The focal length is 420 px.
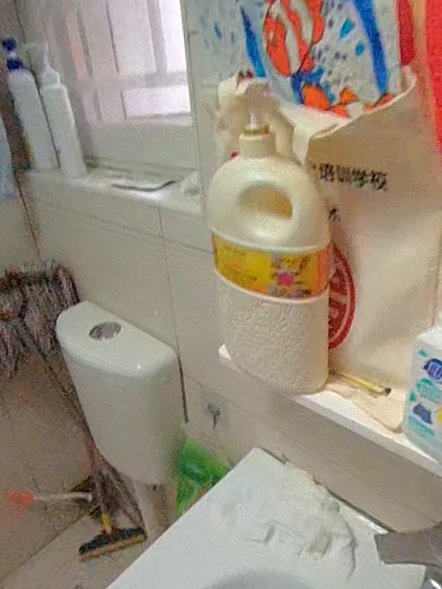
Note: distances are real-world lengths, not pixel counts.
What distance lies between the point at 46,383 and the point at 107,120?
2.460 feet

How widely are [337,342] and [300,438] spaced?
0.373 metres

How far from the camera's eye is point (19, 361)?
3.626ft

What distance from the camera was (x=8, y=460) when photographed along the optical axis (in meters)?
1.274

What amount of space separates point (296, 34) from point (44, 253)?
35.70 inches

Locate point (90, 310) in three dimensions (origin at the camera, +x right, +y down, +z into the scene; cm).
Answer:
(-31.1, 3.7, 100.2)

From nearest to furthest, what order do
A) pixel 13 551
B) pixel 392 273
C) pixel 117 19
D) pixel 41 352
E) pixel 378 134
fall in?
pixel 378 134, pixel 392 273, pixel 117 19, pixel 41 352, pixel 13 551

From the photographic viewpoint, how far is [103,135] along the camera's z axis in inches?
41.46

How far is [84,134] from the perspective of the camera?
1.043 metres

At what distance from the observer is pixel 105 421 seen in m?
1.118

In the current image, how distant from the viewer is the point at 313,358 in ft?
1.473

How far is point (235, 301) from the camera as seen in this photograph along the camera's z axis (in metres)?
0.459

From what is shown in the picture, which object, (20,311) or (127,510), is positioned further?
(127,510)

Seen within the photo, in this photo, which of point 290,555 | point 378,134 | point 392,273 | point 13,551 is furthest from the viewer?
point 13,551

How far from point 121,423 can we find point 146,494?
0.227 meters

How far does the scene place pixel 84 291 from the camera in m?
1.040

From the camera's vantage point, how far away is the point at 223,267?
1.488ft

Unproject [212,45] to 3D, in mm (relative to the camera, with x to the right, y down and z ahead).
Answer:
(-9, -272, 457)

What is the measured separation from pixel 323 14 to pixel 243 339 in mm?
314

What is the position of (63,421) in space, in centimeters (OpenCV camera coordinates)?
(-49.8, 40.3, 132.9)

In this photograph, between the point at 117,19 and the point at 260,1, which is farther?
the point at 117,19

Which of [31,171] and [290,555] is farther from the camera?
[31,171]

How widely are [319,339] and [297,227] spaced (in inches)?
5.08
